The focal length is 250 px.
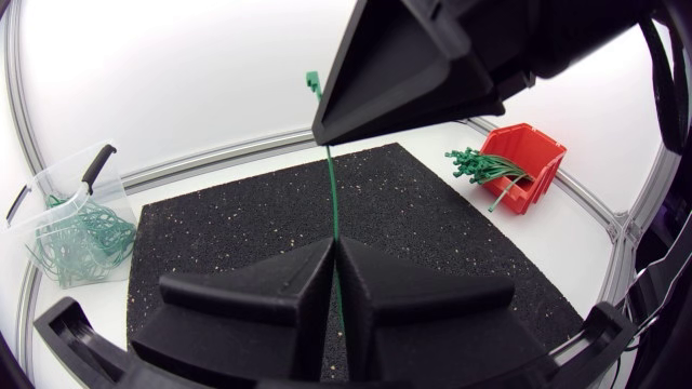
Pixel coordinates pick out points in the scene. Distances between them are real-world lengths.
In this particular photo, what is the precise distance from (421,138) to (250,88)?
46.1 cm

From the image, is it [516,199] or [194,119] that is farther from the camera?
[194,119]

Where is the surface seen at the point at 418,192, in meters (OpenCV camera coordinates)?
(0.155, 0.031, 0.439)

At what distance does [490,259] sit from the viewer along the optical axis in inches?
12.03

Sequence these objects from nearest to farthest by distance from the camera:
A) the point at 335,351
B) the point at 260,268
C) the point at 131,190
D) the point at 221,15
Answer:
the point at 260,268 < the point at 335,351 < the point at 221,15 < the point at 131,190

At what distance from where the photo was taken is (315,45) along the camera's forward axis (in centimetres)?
50.6

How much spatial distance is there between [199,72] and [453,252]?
0.583 metres

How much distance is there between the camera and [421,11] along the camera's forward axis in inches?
1.55

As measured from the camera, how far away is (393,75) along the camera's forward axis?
0.071 meters

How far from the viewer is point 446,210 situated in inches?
15.72

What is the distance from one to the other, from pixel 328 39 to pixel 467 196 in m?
0.462

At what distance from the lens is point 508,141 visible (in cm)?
46.2

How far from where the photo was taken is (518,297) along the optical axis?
9.61 inches

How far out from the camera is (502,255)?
310mm

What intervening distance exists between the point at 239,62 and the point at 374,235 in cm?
43.8

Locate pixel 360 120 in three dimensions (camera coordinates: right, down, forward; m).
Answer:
(0.008, -0.019, 0.081)

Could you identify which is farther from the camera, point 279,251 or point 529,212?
point 529,212
